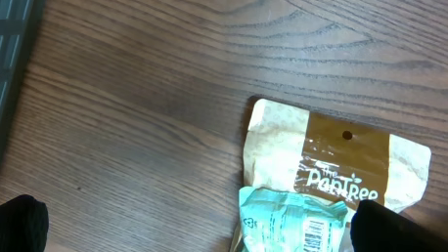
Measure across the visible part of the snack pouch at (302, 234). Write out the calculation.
Physical size ≈ 7.3 cm
Edge pixels: (242, 231), (340, 236)
Size in pixels = sqrt((340 - 242)^2 + (236 - 231)^2) = 98 px
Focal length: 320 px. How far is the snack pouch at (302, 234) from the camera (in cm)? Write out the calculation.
Depth = focal length * physical size / size in pixels = 320 * 7.3 / 98 = 23.8 cm
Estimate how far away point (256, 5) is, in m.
0.257
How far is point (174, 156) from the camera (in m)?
0.284
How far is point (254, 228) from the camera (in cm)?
25.0
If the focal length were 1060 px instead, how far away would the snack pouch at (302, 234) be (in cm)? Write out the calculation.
Depth = focal length * physical size / size in pixels = 1060 * 7.3 / 98 = 79.0 cm
